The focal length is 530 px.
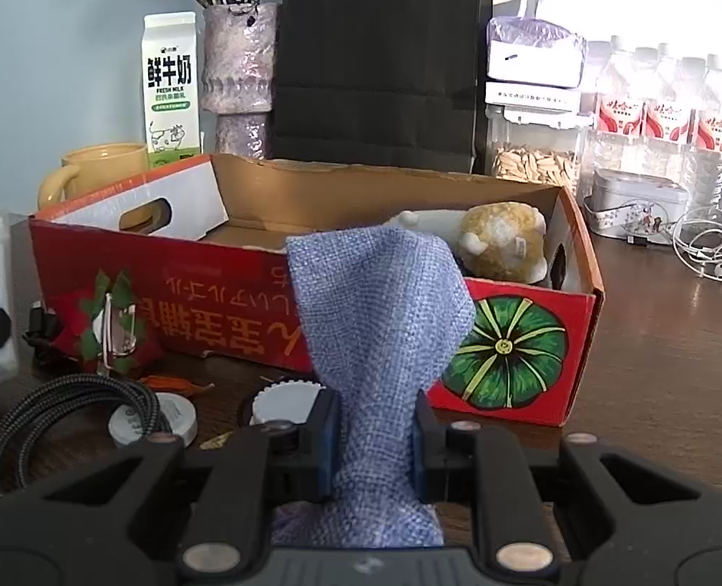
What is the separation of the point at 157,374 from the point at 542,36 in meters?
0.473

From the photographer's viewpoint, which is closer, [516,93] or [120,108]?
[516,93]

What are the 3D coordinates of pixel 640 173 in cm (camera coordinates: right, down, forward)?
(32.7, -13.9, 55.2)

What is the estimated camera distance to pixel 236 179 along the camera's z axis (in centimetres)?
48.5

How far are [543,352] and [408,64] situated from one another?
0.444m

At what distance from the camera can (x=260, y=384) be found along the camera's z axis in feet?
0.866

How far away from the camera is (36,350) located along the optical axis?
277 mm

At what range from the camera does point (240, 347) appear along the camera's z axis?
0.271 m

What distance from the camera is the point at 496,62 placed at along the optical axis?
50.0 centimetres

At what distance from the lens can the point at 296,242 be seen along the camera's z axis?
0.186 meters

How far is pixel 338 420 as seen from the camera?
12.0 centimetres

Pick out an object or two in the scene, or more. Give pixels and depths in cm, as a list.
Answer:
- blue cloth pouch [380, 318]: 15.0 cm

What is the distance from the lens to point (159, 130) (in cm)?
63.6

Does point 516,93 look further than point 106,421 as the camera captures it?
Yes

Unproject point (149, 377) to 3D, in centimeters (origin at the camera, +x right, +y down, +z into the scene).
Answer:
(-10.6, 4.3, 25.1)

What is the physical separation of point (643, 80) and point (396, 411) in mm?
612

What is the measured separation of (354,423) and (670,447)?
7.40 inches

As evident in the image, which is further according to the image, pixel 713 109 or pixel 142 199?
pixel 713 109
